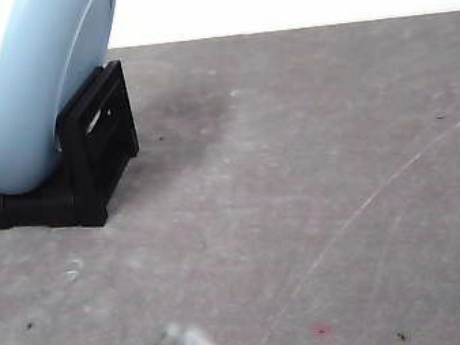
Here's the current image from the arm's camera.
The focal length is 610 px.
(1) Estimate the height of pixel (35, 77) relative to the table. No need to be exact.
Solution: 0.11 metres.
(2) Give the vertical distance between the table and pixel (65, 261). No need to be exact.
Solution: 0.00 metres.
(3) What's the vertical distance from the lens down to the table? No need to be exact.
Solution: 0.22 metres.
